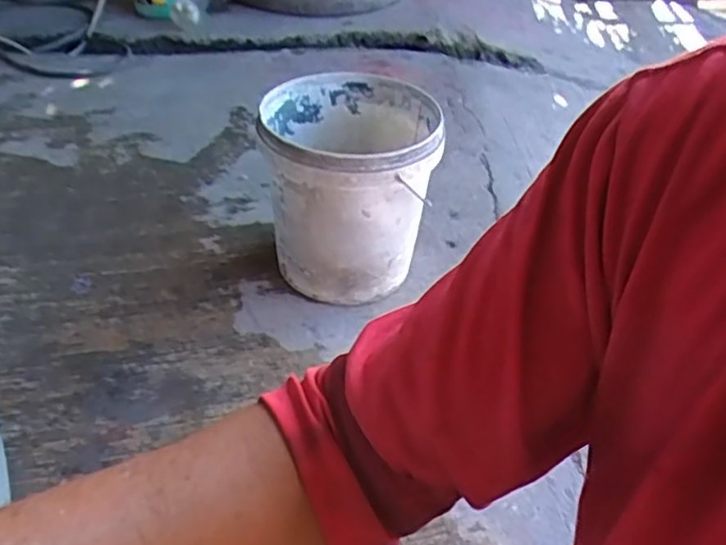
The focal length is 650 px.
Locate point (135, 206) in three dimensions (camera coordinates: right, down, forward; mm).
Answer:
(-474, -138, 1363)

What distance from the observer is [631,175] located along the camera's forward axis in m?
0.26

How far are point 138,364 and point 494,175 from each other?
0.89m

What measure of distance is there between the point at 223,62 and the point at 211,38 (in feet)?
0.90

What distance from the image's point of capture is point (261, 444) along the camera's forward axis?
321 millimetres

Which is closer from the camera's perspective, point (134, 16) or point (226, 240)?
point (226, 240)

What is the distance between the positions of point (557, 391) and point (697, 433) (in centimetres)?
7.0

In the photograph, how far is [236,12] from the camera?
6.498 feet

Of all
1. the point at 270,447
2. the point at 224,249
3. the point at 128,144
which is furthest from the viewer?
the point at 128,144

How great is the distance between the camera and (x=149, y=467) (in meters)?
0.30

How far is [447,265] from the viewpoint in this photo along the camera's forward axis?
4.354 feet

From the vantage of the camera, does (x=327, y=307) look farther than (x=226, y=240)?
No

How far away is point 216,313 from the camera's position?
1.13 metres

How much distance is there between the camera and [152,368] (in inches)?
40.70

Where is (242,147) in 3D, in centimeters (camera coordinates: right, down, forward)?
(-28.2, -29.3, 153.2)

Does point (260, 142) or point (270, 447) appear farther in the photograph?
point (260, 142)

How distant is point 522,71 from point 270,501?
207.2 centimetres

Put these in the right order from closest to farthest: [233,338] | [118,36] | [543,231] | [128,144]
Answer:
[543,231] < [233,338] < [128,144] < [118,36]

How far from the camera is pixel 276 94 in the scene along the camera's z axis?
3.645 feet

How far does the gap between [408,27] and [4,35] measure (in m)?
1.23

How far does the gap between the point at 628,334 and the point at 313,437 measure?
0.16m

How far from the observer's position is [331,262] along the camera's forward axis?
43.03 inches

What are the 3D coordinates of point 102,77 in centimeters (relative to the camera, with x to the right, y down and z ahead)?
(-70.6, -52.7, 177.0)
